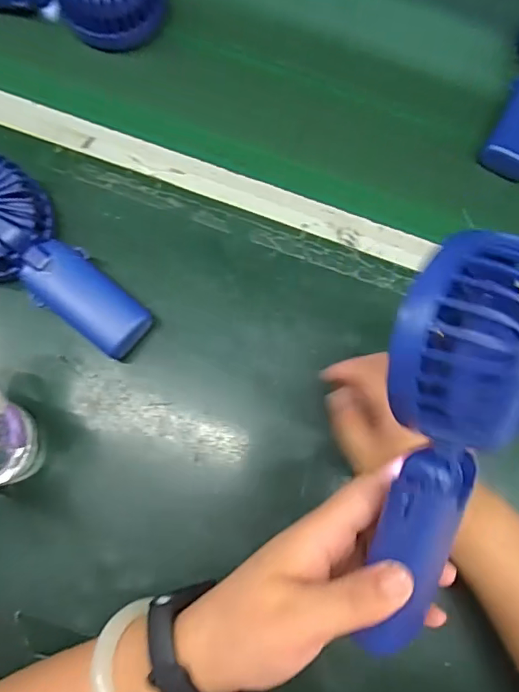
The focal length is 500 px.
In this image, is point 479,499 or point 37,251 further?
point 37,251

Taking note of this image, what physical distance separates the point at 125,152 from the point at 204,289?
0.450ft

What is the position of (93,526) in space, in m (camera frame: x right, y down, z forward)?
(-0.123, 0.135, 0.362)

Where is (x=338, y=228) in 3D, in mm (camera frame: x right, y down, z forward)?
(65, -94, 422)

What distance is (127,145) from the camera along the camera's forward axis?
1.442 ft

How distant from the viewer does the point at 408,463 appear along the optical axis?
207 millimetres

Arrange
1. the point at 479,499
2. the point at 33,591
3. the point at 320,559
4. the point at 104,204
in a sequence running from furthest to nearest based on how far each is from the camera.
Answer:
the point at 104,204 > the point at 33,591 > the point at 479,499 > the point at 320,559

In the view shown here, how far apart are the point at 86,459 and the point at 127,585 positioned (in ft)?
0.319

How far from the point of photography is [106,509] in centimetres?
36.4

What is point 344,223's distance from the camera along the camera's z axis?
422 millimetres

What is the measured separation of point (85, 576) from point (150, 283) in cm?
22.5

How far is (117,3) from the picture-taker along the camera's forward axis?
428 mm

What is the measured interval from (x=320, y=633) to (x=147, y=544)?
19.8cm

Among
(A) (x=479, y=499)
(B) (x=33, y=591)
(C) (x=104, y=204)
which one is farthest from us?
(C) (x=104, y=204)

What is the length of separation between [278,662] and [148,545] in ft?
0.617

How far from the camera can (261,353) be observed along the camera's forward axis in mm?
389

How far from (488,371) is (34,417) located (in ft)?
1.049

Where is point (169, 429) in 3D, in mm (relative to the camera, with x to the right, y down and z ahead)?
(-68, 65, 377)

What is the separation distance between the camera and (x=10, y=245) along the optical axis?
1.209ft

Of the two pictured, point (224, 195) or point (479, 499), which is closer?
point (479, 499)

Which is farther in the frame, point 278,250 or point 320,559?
point 278,250

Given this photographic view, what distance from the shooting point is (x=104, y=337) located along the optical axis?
368mm

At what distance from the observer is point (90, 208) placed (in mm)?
412
